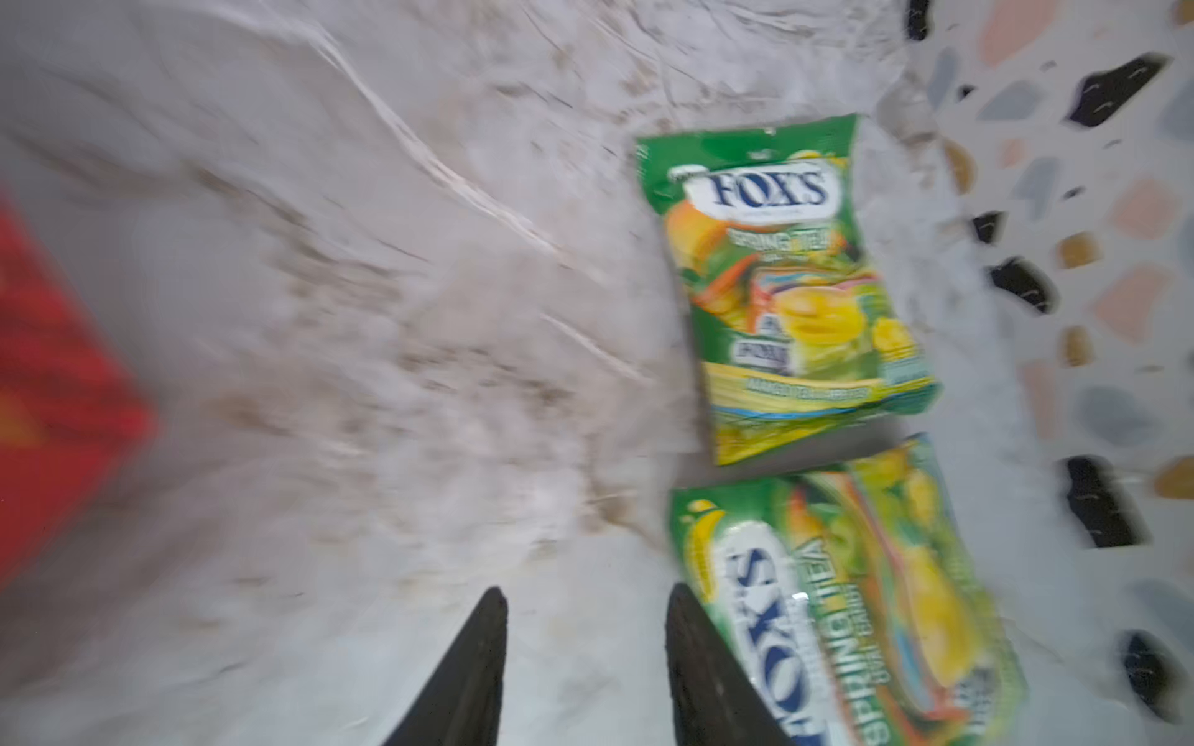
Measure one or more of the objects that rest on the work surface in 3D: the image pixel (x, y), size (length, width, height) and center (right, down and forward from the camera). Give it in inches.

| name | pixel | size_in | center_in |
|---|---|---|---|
| green candy packet | [797, 335] | [6.4, 5.1, 1.5] | [4.0, -1.9, 9.1] |

